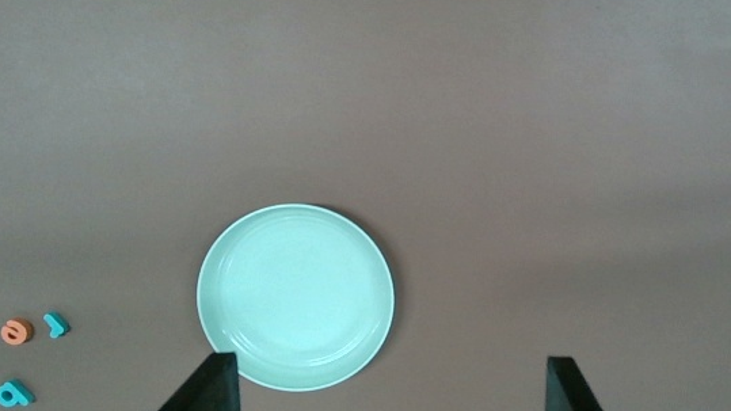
the blue plate at (294, 289) z-depth:
551 millimetres.
lateral gap to the blue plate at (294, 289):
Left by 130 millimetres.
